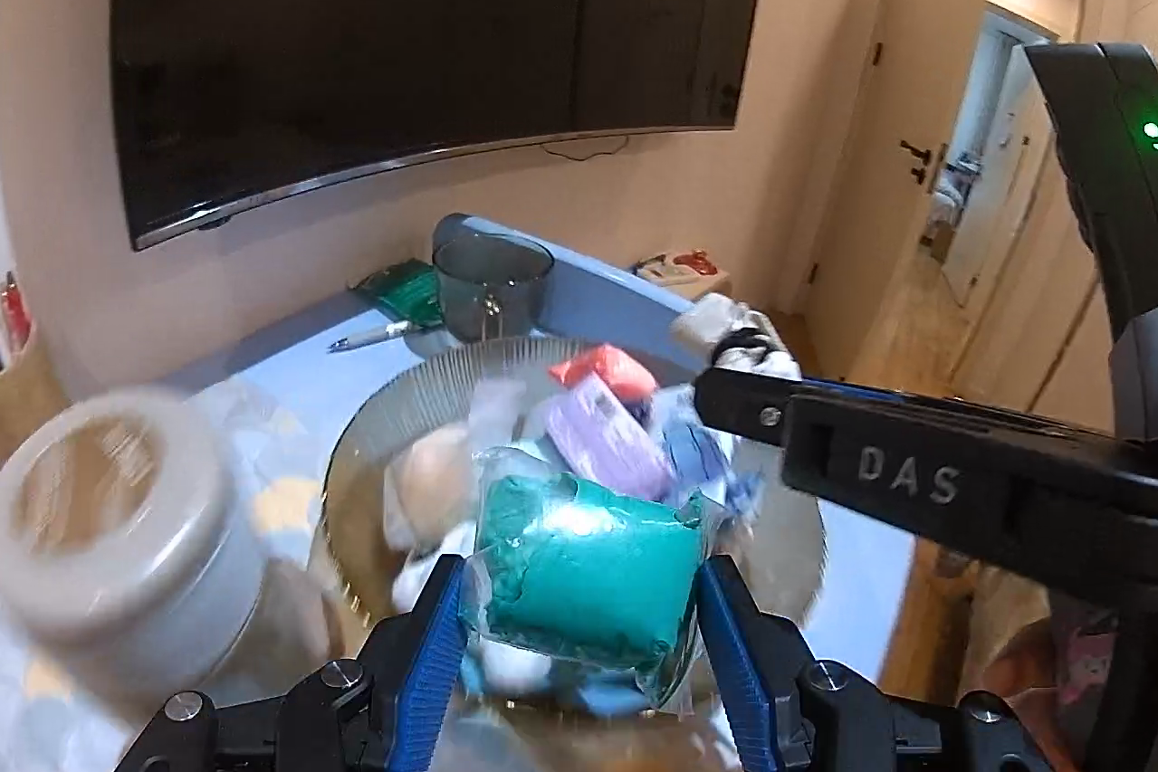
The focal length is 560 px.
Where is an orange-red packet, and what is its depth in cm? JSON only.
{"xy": [603, 368], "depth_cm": 33.2}
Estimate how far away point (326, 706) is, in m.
0.069
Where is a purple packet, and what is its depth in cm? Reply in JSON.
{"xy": [606, 436], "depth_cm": 28.7}
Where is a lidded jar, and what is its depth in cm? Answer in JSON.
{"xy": [107, 527], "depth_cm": 7.3}
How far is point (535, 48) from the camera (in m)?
0.444
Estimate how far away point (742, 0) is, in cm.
68.8
